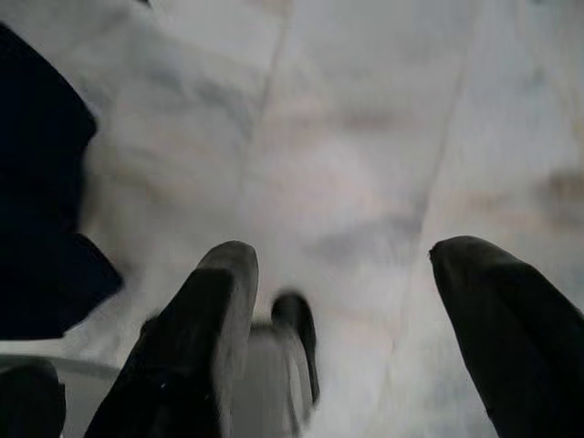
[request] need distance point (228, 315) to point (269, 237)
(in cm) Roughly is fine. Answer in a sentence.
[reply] The estimated distance from point (269, 237) to point (228, 315) is 58cm.
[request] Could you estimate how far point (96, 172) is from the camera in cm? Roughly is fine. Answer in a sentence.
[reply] Point (96, 172) is at a depth of 74cm.
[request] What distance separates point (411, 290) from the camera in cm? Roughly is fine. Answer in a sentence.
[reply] The estimated depth of point (411, 290) from the camera is 61cm.
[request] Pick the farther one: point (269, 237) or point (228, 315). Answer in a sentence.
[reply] Of point (269, 237) and point (228, 315), the one with the larger depth is point (269, 237).
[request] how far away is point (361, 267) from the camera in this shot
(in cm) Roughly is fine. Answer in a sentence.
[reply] From the viewpoint of this photo, point (361, 267) is 62cm away.
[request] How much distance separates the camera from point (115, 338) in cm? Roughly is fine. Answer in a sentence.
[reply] The estimated depth of point (115, 338) from the camera is 67cm.
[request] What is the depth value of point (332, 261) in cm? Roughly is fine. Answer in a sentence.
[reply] Along the camera's viewing axis, point (332, 261) is 63cm out.
